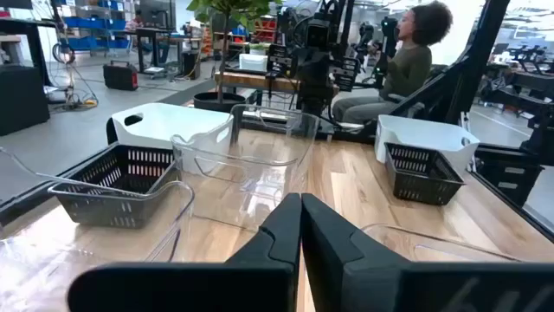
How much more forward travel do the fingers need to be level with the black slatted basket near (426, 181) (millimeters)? 332 millimeters.
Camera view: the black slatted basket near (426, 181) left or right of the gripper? Right.
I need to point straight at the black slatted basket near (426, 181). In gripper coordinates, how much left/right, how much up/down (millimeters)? Right by 237 millimeters, down by 141 millimeters.
